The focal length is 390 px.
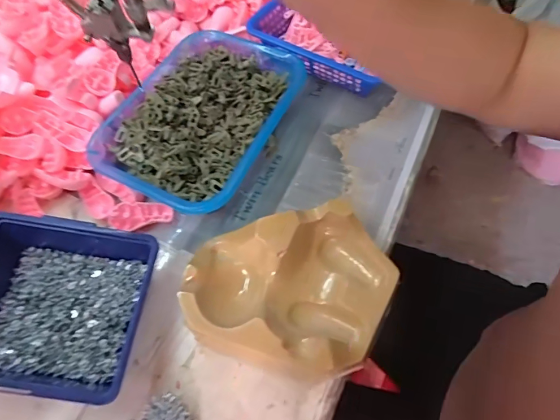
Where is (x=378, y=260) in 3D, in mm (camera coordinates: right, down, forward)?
(95, 46, 389)

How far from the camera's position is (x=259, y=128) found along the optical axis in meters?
0.446

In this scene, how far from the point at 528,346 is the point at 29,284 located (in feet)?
1.500

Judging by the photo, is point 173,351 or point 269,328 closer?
point 269,328

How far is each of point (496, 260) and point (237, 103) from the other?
38.21 inches

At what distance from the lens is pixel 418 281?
0.595 m

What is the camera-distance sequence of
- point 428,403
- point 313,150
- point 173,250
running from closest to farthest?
1. point 173,250
2. point 313,150
3. point 428,403

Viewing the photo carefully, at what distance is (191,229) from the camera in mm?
442

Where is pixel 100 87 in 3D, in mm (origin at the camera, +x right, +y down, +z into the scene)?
(-215, -147, 442)

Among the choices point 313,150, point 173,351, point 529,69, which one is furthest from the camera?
point 313,150

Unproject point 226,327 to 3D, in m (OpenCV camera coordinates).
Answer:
(-0.047, 0.100, 0.351)

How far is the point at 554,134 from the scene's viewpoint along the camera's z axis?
1.001 ft

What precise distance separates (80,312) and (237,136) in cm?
24.9

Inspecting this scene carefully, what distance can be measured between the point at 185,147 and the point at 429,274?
0.397m

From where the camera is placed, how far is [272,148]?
487 millimetres

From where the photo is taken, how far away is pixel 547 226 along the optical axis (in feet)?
3.747

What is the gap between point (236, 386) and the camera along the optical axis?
1.227 ft

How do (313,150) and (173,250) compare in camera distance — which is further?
(313,150)

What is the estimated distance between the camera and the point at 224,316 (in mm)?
356

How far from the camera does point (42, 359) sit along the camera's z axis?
35.8 cm

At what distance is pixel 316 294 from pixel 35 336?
0.870 ft

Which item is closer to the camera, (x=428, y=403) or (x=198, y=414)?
(x=198, y=414)

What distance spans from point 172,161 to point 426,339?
423mm
